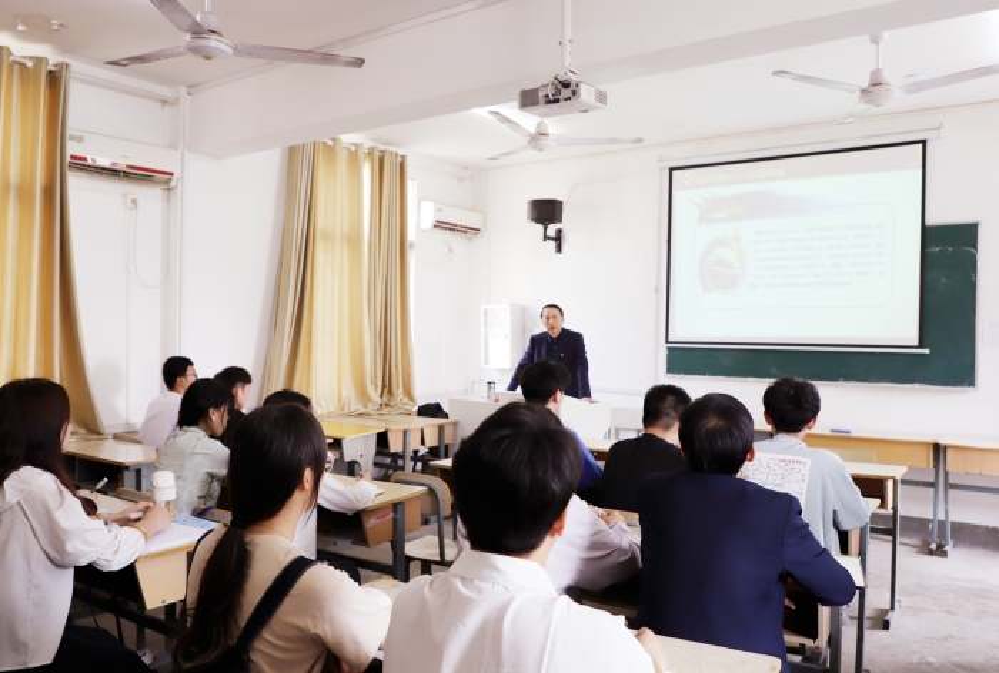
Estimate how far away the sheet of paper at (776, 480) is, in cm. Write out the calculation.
Edge pixels: (740, 470), (804, 504)
Physical span: about 25.5 cm
Apparent span = sqrt((804 - 740)^2 + (504 - 470)^2) = 72 px
Focal length: about 720 px
Distance = focal length * physical span / apparent span = 720 * 25.5 / 72 = 255.0 cm
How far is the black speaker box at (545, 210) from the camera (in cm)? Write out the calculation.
Edge pixels: (526, 212), (562, 212)
Physical span: about 35.8 cm
Apparent span = 562 - 526 = 36 px
Distance = focal length * physical span / apparent span = 720 * 35.8 / 36 = 716.0 cm
